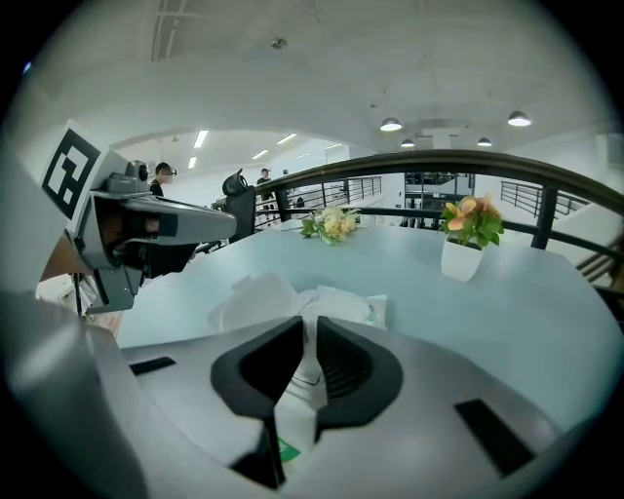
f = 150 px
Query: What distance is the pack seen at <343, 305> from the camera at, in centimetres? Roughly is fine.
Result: 15 cm.
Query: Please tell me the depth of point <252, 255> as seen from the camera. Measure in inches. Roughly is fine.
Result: 17 in.
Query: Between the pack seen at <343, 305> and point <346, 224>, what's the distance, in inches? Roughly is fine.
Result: 14 in.
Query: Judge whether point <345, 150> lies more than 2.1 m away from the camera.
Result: Yes.
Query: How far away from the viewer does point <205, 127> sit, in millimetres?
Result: 1594 mm.
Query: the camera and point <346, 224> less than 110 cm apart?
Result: Yes.
